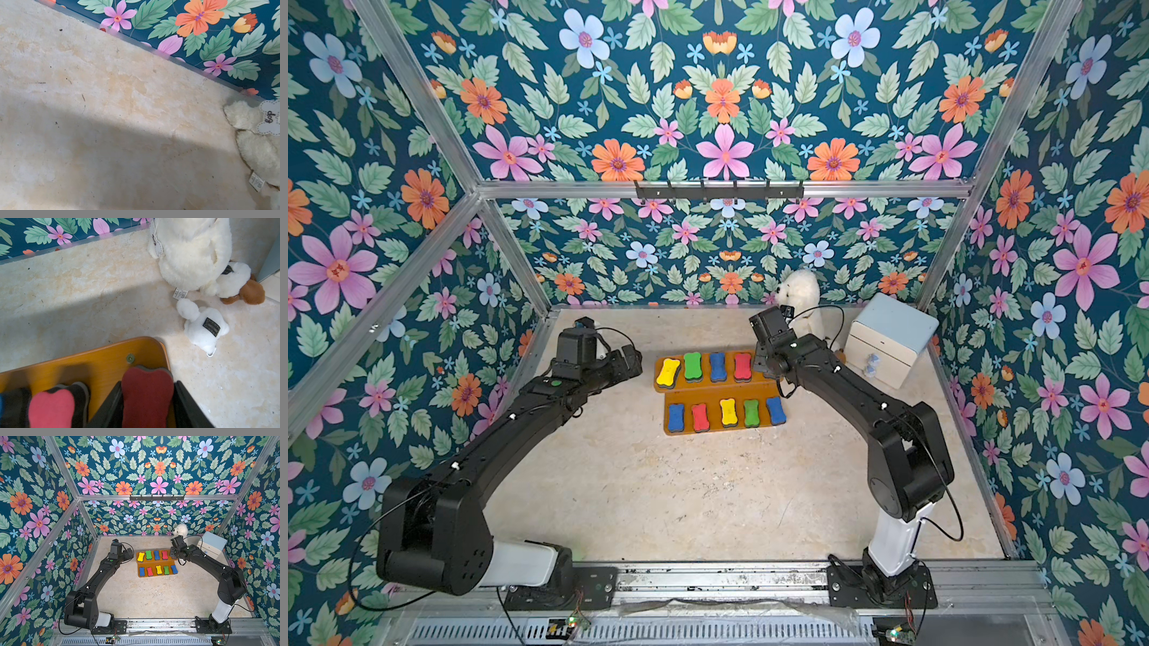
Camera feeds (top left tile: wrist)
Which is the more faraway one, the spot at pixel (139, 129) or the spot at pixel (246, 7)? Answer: The spot at pixel (246, 7)
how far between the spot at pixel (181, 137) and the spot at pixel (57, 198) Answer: 0.242 m
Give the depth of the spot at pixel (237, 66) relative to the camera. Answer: 0.578 m
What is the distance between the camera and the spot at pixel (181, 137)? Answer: 0.419 m
